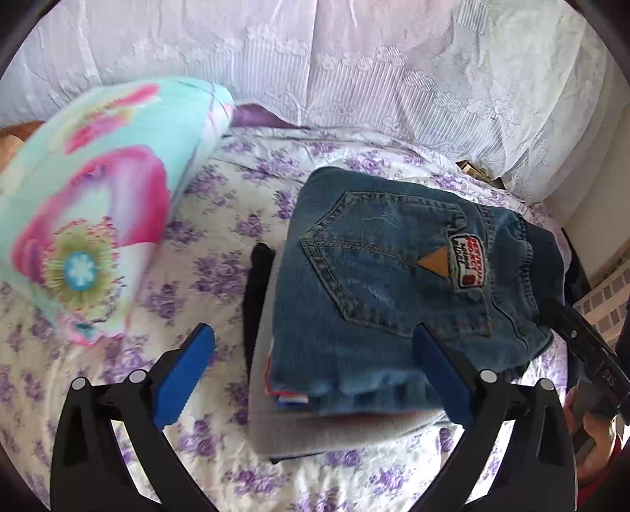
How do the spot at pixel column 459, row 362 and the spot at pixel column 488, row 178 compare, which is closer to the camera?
the spot at pixel column 459, row 362
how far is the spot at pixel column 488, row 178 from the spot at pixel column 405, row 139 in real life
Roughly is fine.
24 cm
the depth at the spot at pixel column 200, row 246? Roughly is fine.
29 cm
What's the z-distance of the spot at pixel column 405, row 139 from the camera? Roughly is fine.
40 cm
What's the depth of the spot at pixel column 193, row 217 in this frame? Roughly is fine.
31 cm
